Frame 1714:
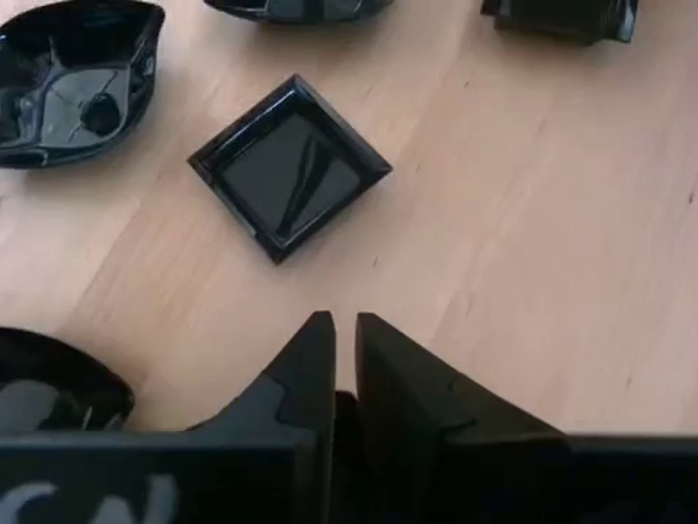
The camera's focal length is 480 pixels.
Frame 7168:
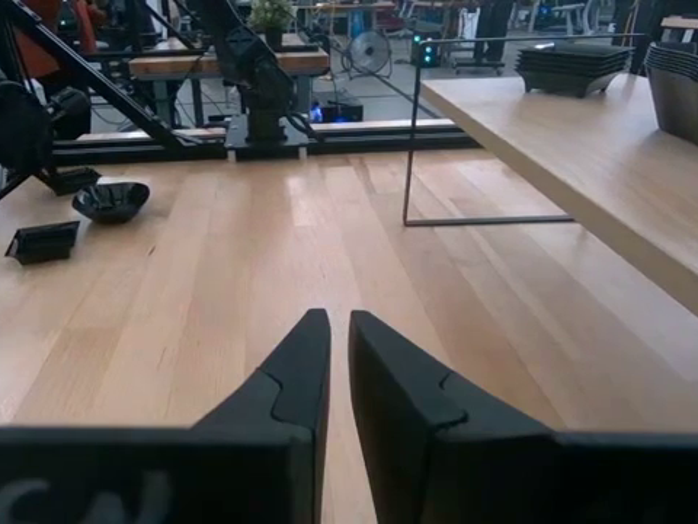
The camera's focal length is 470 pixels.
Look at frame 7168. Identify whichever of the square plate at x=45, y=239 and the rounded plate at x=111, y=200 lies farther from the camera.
That would be the rounded plate.
